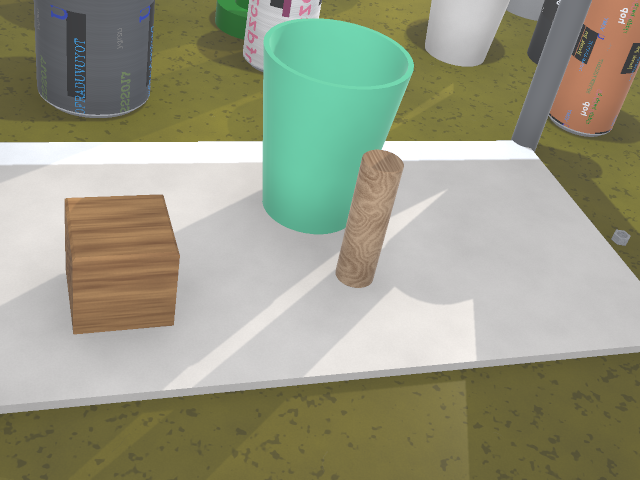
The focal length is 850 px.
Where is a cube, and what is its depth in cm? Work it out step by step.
Location: (120, 263)
Endpoints: (117, 196), (128, 329)
Size in the image = sqrt((128 - 117)^2 + (329 - 196)^2) = 133 px
Real size: about 6.4 cm
Distance = focal length * real size / size in the image = 850 * 6.4 / 133 = 40.9 cm
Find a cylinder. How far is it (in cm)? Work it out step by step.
Location: (368, 217)
Endpoints: (349, 214), (388, 223)
Size in the image = sqrt((388 - 349)^2 + (223 - 214)^2) = 40 px
Real size: about 2.1 cm
Distance = focal length * real size / size in the image = 850 * 2.1 / 40 = 44.6 cm
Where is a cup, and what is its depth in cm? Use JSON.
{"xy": [324, 116], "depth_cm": 43.1}
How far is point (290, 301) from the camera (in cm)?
44.0
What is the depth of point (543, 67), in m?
0.578
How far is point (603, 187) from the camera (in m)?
0.596
